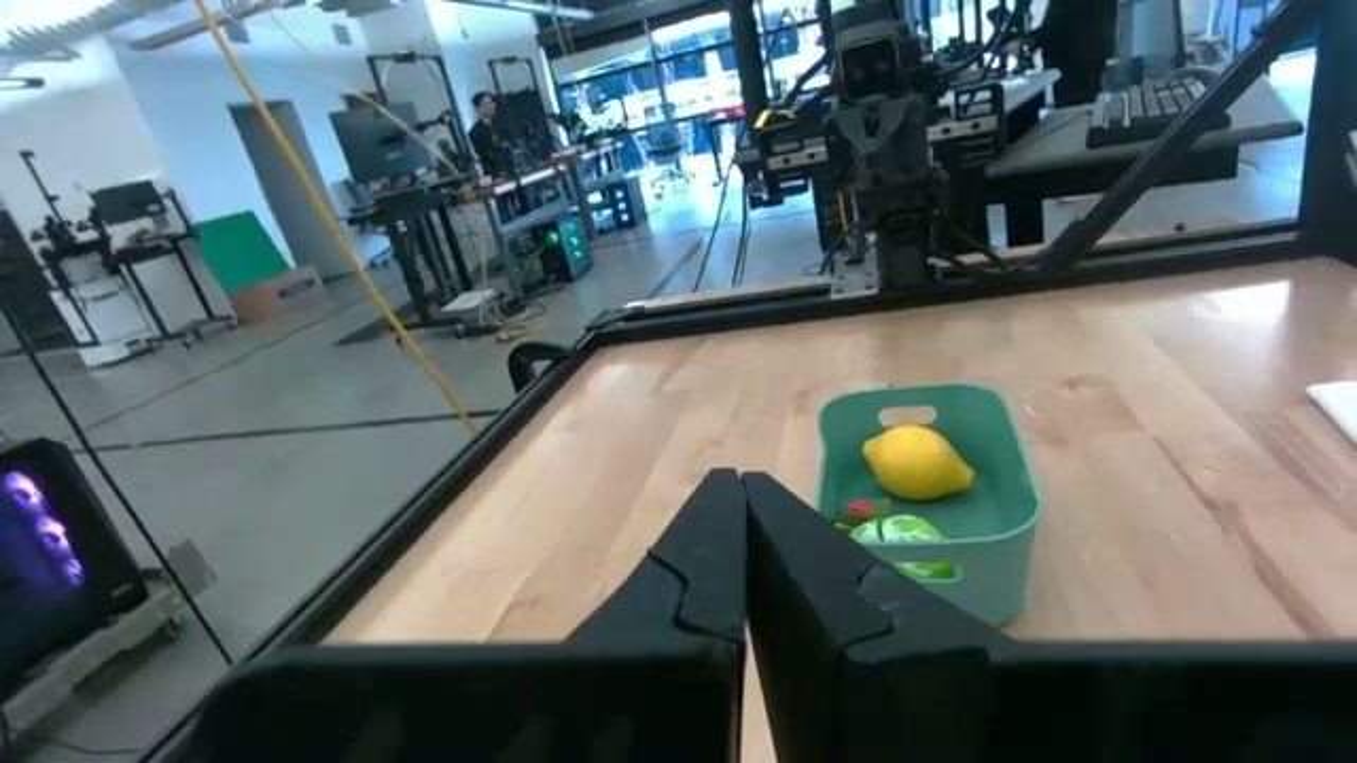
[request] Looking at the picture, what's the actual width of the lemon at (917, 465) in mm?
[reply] Around 45 mm
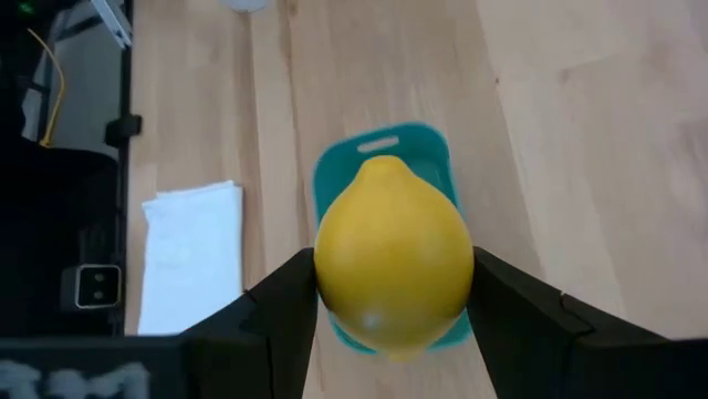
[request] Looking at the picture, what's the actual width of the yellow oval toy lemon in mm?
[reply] Around 42 mm
